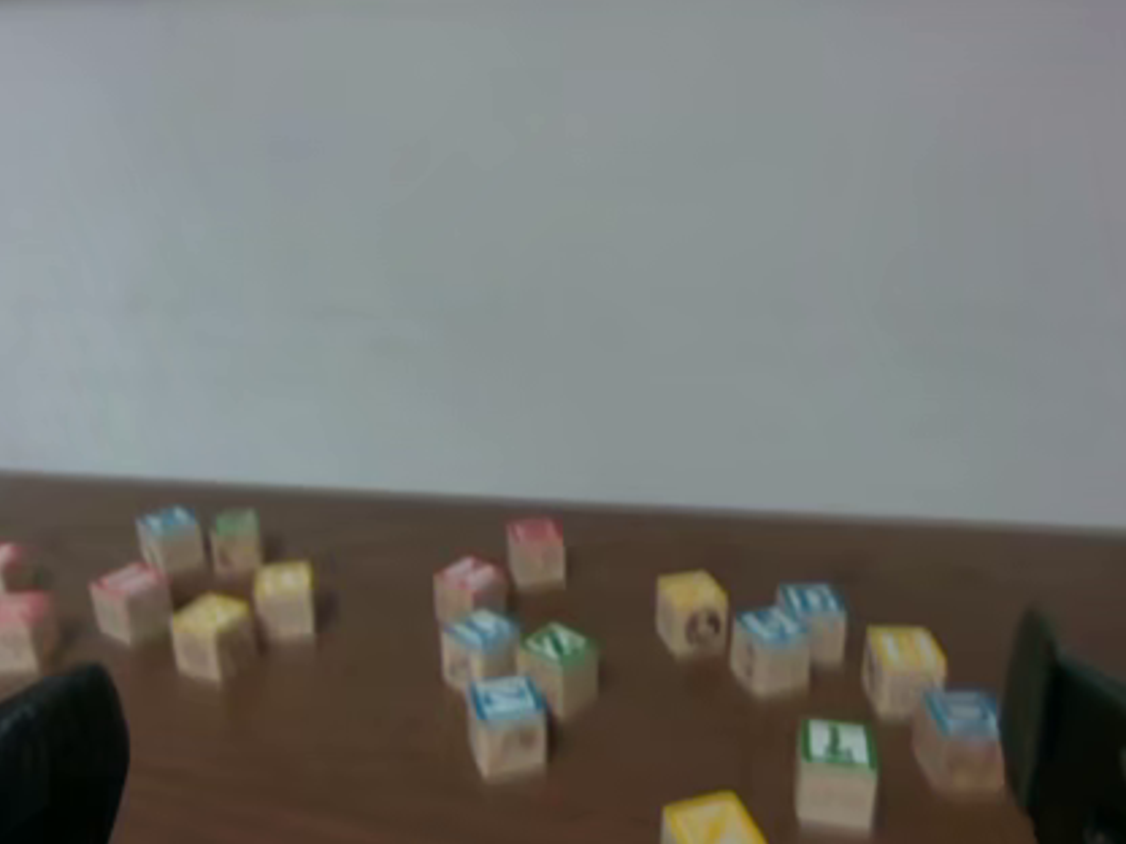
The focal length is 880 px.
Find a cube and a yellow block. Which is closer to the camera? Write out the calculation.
Cube: pixel (504, 701), depth ≈ 38.7 cm
Yellow block: pixel (710, 823), depth ≈ 31.9 cm
Compare the depths: 31.9 < 38.7
Answer: yellow block
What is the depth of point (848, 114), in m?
0.54
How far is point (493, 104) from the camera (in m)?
0.57
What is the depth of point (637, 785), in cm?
37.7
